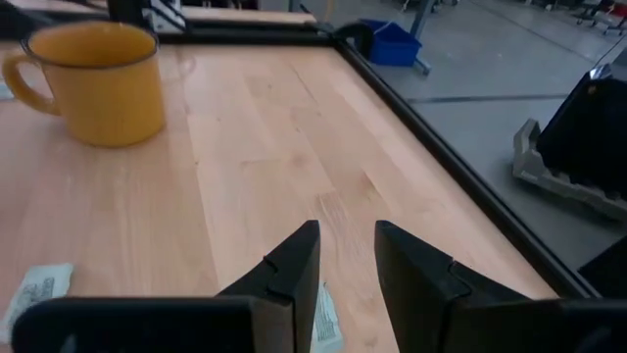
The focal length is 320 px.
Measured against the claw, the cup located at <94, 55> lies left.
Along the gripper's pointing direction, the cup located at <94, 55> lies ahead of the fingertips by 0.27 m.
To point right at the cup located at <94, 55>, the image-frame shift for the gripper is up.
